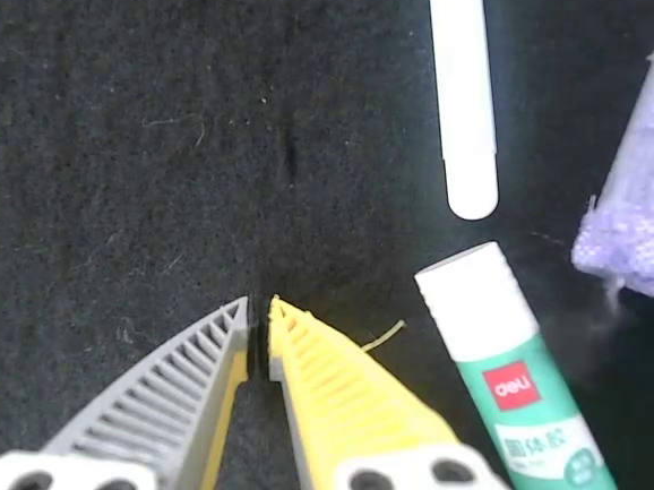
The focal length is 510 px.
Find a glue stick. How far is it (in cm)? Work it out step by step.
Location: (487, 323)
Edge pixels: (474, 401), (553, 362)
Apparent size = √((553 - 474)² + (401 - 362)²) = 88 px
Real size ≈ 2.0 cm
Distance from the camera = focal length × real size / apparent size = 510 × 2.0 / 88 = 11.6 cm
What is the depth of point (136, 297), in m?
0.149
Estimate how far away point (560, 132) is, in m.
0.136
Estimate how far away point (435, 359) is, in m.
0.135
